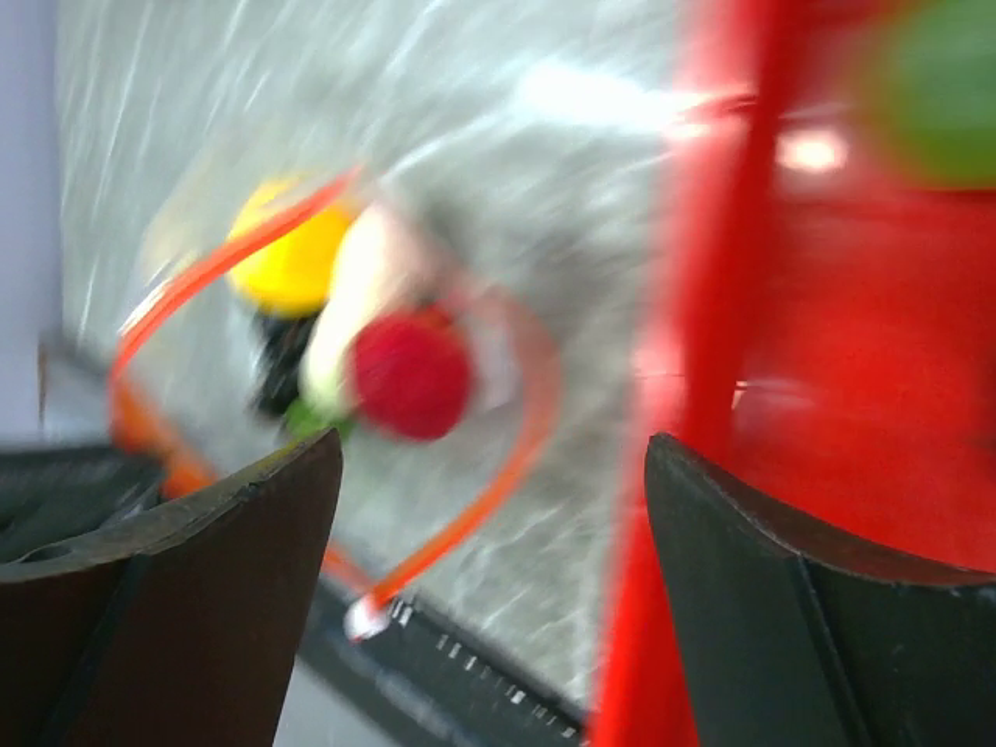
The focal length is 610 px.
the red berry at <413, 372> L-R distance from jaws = Left 1.7 in
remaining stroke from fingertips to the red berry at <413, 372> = 4.3 in
